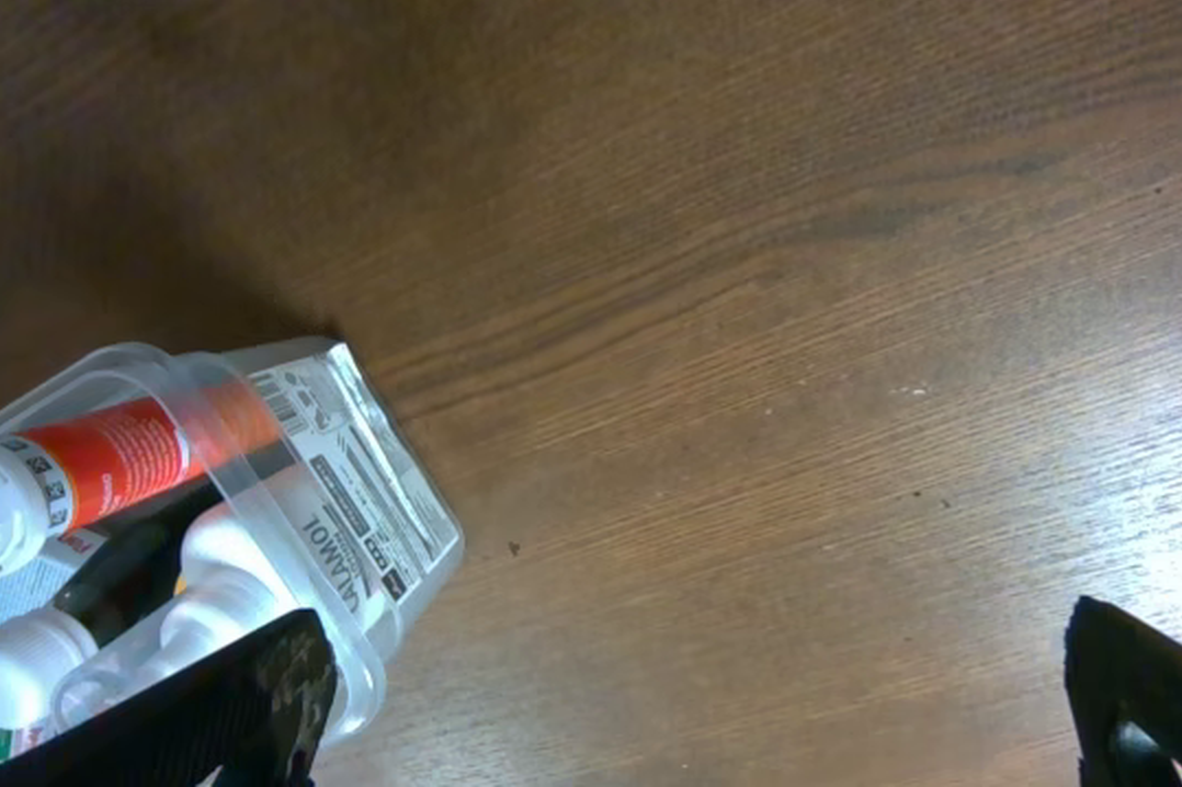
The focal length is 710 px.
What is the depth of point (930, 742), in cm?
30.1
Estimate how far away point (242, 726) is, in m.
0.074
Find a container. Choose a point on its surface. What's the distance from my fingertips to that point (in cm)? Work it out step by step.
Where the fingertips would meet: pixel (669, 651), depth ~ 9.5 cm
Container: pixel (338, 443), depth ~ 24.7 cm
Forward = object depth - fingertip depth = 24.7 - 9.5 = 15.2 cm
Right of the fingertips ~ -11.6 cm
Down from the fingertips ~ -1.6 cm
Distance = sqrt(forward**2 + right**2 + down**2) = sqrt(15.2**2 + (-11.6)**2 + (-1.6)**2) = 19.2 cm
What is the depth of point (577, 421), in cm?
28.6
